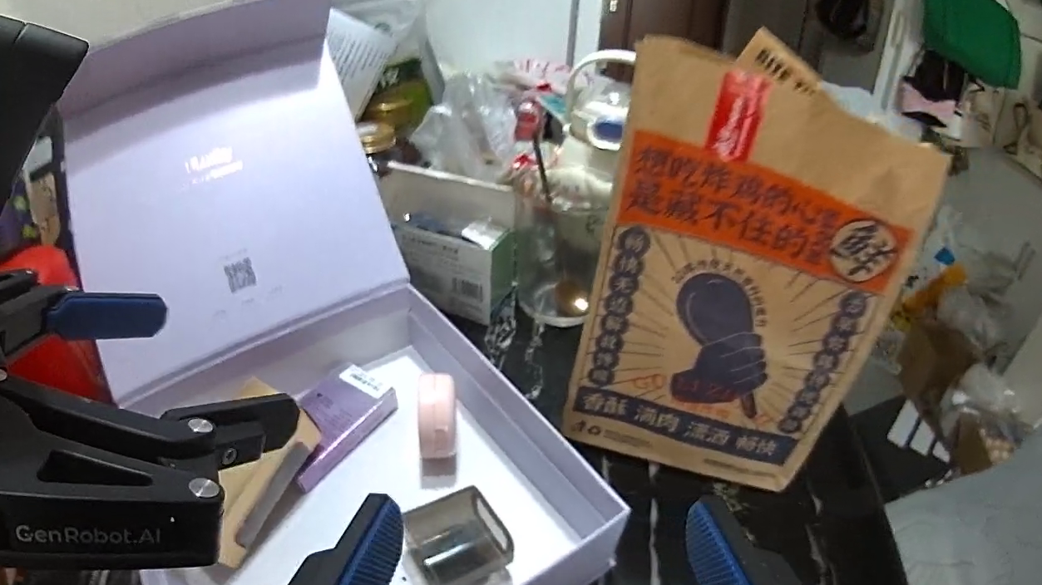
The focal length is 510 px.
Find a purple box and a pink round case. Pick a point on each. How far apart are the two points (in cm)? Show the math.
Purple box: at (348, 415), depth ≈ 30.3 cm
Pink round case: at (436, 415), depth ≈ 27.3 cm
Difference across the image ≈ 6.4 cm
Depth difference = 30.3 - 27.3 = 3.0 cm
Straight-line distance = sqrt(difference across the image^2 + depth difference^2) = sqrt(6.4^2 + 3.0^2) = 7.1 cm
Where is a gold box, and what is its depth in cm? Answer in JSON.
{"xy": [256, 487], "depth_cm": 23.8}
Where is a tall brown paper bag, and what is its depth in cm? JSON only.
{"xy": [739, 287], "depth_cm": 23.1}
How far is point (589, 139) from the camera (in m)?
0.402
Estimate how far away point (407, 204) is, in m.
0.394
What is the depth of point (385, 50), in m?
0.420
